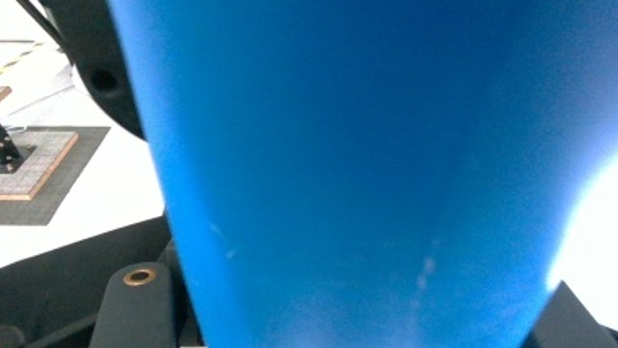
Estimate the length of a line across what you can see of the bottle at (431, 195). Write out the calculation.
Actual size ≈ 5.3 cm
Edges: (165, 195), (579, 195)
Size in pixels = 579 - 165 = 414 px
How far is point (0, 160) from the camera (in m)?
1.367
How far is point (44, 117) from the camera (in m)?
1.652
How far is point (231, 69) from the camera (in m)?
0.036
